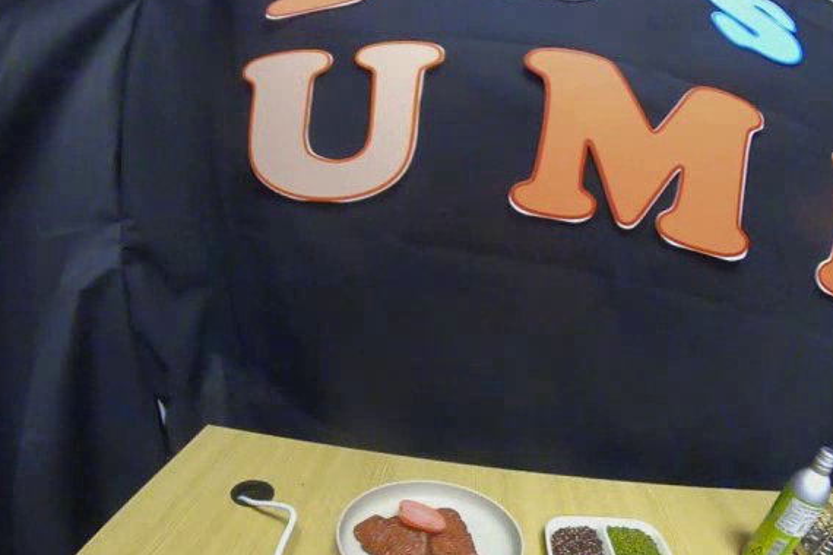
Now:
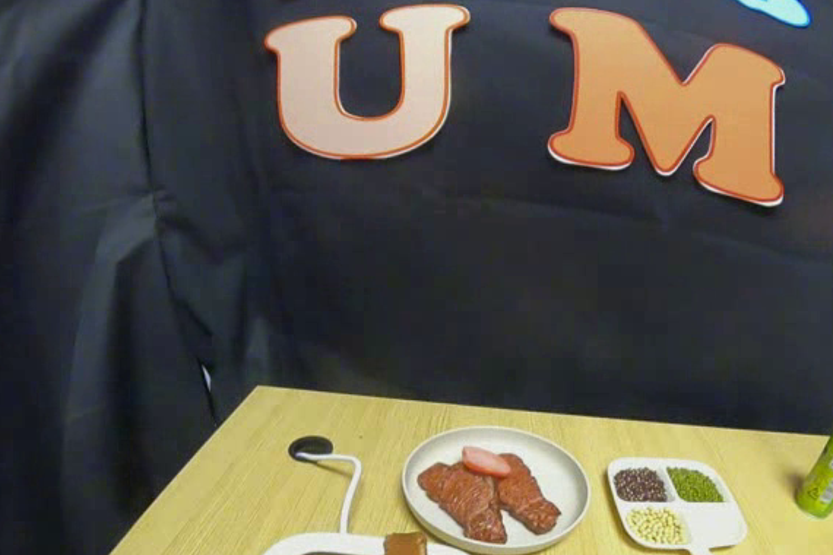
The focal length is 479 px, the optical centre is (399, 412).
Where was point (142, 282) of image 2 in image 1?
[103, 311]
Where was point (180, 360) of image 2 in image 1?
[136, 392]
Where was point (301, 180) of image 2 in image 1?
[265, 219]
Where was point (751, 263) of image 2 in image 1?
[710, 319]
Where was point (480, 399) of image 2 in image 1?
[426, 451]
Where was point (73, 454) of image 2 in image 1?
[26, 478]
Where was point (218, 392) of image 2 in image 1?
[172, 426]
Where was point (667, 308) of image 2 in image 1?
[620, 364]
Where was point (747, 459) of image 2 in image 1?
[692, 517]
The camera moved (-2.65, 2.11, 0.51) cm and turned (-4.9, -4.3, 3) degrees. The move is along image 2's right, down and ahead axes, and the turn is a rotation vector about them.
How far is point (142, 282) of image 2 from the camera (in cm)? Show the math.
Same point in image 1: (103, 311)
Lens distortion: too large to triangulate
Depth ≈ 68.9 cm
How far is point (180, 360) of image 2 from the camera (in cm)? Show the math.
Same point in image 1: (136, 392)
Lens distortion: too large to triangulate
Depth ≈ 80.6 cm
